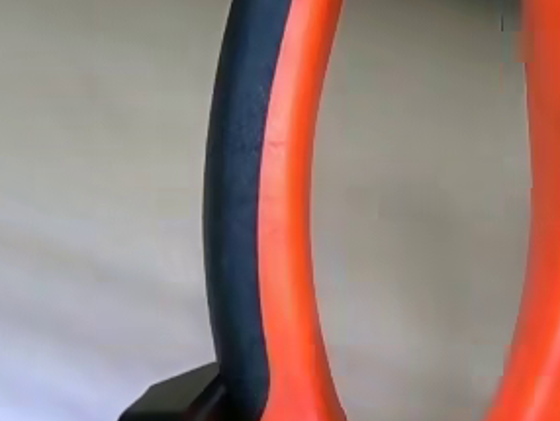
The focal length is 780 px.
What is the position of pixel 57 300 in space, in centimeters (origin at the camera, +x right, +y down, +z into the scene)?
(-5.0, 2.1, 17.6)

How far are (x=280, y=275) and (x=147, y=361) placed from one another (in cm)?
9.6

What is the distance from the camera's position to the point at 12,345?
17.1 centimetres

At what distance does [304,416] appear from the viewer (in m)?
0.080

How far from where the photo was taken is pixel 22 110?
0.651 feet

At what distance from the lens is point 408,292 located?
17.7 centimetres

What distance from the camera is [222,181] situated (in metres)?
0.085

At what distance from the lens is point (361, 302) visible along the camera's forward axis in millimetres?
176

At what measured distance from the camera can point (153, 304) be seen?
176 mm

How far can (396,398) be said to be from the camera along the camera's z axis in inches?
6.51

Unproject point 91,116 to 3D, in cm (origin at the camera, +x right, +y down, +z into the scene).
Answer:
(-4.6, -2.2, 19.8)

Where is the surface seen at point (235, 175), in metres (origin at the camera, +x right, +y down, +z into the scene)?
(-0.005, -0.004, 0.084)

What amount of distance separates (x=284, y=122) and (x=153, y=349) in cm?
10.0

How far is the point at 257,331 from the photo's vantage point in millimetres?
82
